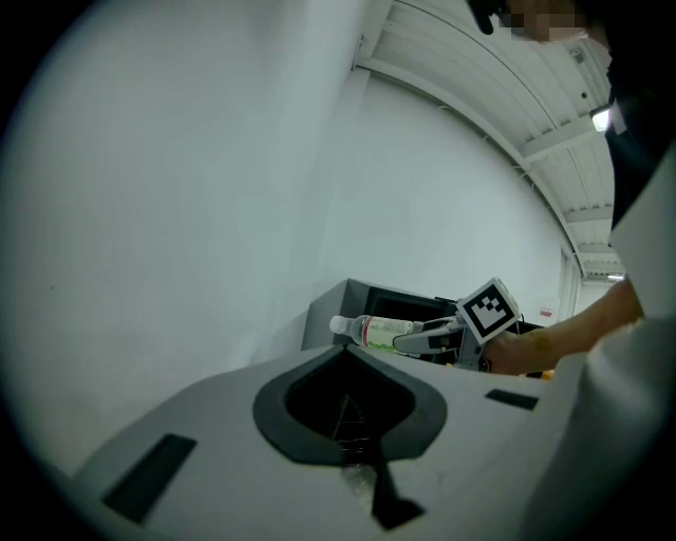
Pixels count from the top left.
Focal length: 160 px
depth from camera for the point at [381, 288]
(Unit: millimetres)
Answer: 535 mm
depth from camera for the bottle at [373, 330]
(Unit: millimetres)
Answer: 304 mm
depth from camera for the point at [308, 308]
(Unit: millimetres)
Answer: 839 mm
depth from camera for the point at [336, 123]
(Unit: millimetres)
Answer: 796 mm
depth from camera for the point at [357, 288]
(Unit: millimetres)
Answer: 652 mm
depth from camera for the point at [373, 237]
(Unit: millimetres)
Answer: 887 mm
